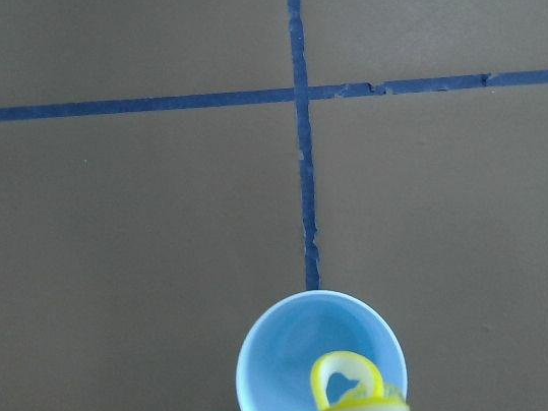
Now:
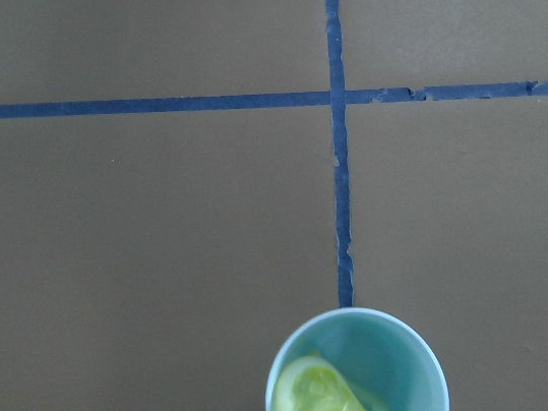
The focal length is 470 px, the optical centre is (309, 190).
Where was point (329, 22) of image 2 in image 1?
[292, 22]
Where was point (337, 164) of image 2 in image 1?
[301, 158]
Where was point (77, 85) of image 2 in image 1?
[49, 89]
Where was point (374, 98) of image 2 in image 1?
[336, 93]
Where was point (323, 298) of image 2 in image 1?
[292, 287]
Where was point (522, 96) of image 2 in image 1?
[477, 87]
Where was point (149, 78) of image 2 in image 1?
[119, 80]
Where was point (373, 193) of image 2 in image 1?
[337, 185]
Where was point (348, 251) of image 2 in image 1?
[314, 241]
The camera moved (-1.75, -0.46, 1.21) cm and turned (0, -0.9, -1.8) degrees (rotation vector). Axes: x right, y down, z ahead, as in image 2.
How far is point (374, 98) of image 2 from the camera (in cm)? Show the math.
In image 1: (336, 93)
Lens distortion: small
Corrected for the turn = (336, 93) rotated by (0, 0.9, 1.8) degrees = (346, 94)
Shift in x = 346 - 374 = -28 px
Pixels from centre = 346 - 309 = 37 px
Depth = (focal length * move right - pixels from centre * move ahead) / shift = (470 * (-1.75) - 37 * 1.21) / (-28) = (-822.5 - 44.77) / (-28) = -867.27 / (-28) = 31.0 cm
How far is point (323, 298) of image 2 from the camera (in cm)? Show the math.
In image 1: (292, 287)
Lens distortion: small
Corrected for the turn = (292, 287) rotated by (0, 0.9, 1.8) degrees = (296, 286)
Shift in x = 296 - 323 = -27 px
Pixels from centre = 296 - 309 = -13 px
Depth = (focal length * move right - pixels from centre * move ahead) / shift = (470 * (-1.75) - (-13) * 1.21) / (-27) = (-822.5 - (-15.73)) / (-27) = -806.77 / (-27) = 29.9 cm
